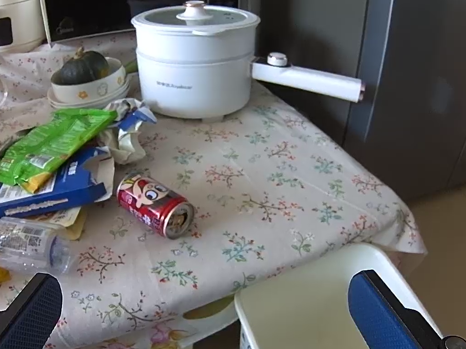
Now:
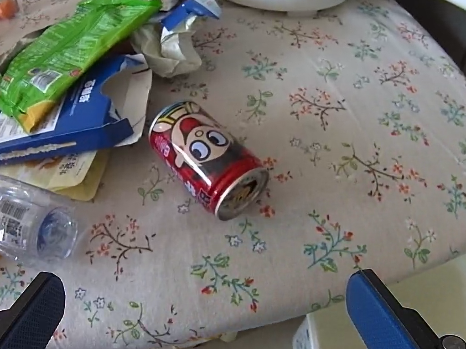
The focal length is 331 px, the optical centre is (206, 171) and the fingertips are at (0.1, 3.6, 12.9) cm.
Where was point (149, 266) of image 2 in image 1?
[123, 272]
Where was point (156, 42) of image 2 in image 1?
[114, 140]
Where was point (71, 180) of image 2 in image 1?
[65, 223]
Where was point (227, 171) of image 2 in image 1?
[168, 204]
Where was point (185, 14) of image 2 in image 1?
[135, 120]
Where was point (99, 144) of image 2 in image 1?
[83, 201]
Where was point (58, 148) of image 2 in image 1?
[54, 204]
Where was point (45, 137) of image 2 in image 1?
[46, 195]
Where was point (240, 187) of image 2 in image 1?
[177, 215]
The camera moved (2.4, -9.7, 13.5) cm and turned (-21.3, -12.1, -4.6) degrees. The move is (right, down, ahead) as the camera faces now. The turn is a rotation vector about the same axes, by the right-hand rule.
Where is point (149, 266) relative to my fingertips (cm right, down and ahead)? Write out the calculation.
In image 1: (123, 272)
Lens distortion: small
With the camera's turn undone = (123, 272) rotated by (21.3, 12.1, 4.6) degrees = (195, 141)
Shift in y = 141 - 266 = -125 px
Pixels from centre = 141 - 171 = -30 px
Depth = (focal length × move down - pixels from centre × move ahead) / shift = (331 × (-9.7) - (-30) × 13.5) / (-125) = (-3210.7 - (-405)) / (-125) = -2805.7 / (-125) = 22.4 cm
Right of the camera ≈ -4.0 cm
Down from the camera ≈ 6.7 cm
From the fingertips = (right, down, depth) - fingertips = (-4.0, 6.7, 22.4) - (0.1, 3.6, 12.9) = (-4.1, 3.1, 9.5) cm
Would closing now pinch that exact spot? no
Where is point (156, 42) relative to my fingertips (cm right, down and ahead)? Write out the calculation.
In image 1: (114, 140)
Lens distortion: too large to triangulate
Depth by eye ≈ 30.8 cm
Right of the camera ≈ -4.9 cm
Down from the camera ≈ -12.9 cm
From the fingertips = (right, down, depth) - fingertips = (-4.9, -12.9, 30.8) - (0.1, 3.6, 12.9) = (-5.0, -16.5, 17.9) cm
Would closing now pinch that exact spot? no
